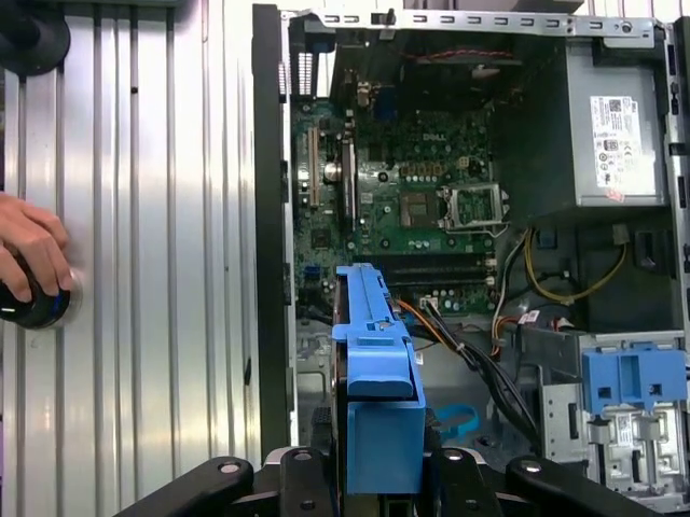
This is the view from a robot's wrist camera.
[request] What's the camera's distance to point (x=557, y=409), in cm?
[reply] 33.2 centimetres or so.
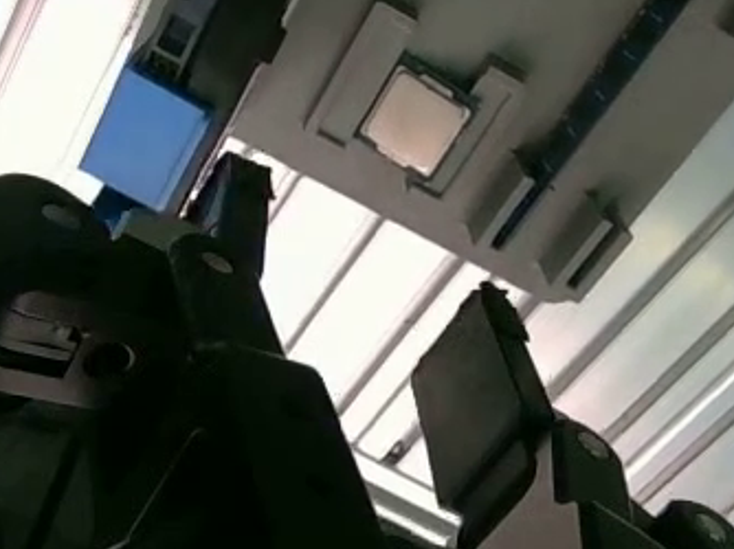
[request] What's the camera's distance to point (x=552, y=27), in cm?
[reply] 32.8 centimetres or so.
